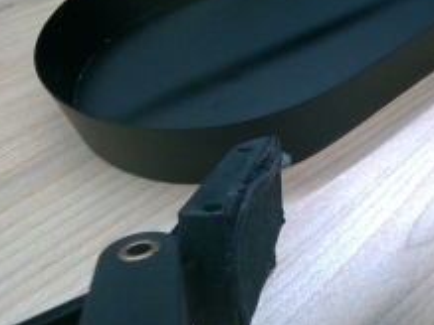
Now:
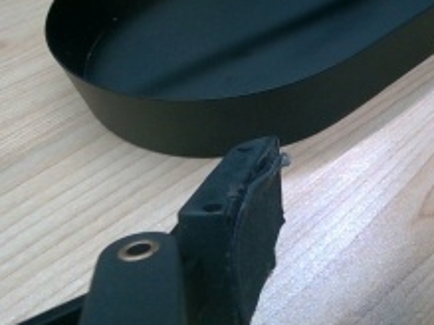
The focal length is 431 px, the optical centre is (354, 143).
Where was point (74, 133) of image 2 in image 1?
[61, 157]
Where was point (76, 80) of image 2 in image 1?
[62, 106]
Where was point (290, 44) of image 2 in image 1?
[281, 67]
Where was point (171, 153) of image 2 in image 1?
[158, 179]
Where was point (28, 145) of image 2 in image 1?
[15, 169]
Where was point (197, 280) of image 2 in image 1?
on the gripper
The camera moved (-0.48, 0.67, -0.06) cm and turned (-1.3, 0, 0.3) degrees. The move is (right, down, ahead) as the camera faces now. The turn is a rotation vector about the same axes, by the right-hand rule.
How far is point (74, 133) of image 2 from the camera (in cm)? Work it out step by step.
Match in image 1: (61, 157)
Lens distortion: small
Without the rotation = (61, 157) rotated by (1.3, 0, -0.3) degrees = (61, 149)
Shift in y = 149 - 133 = 16 px
Pixels from centre = 149 - 143 = 6 px
Depth = (focal length * move down - pixels from centre * move ahead) / shift = (431 * 0.67 - 6 * (-0.06)) / 16 = (288.77 - (-0.36)) / 16 = 289.13 / 16 = 18.1 cm
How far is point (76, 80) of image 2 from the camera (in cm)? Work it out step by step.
Match in image 1: (62, 106)
Lens distortion: small
Without the rotation = (62, 106) rotated by (1.3, 0, -0.3) degrees = (61, 98)
Shift in y = 98 - 80 = 18 px
Pixels from centre = 98 - 143 = -45 px
Depth = (focal length * move down - pixels from centre * move ahead) / shift = (431 * 0.67 - (-45) * (-0.06)) / 18 = (288.77 - 2.7) / 18 = 286.07 / 18 = 15.9 cm
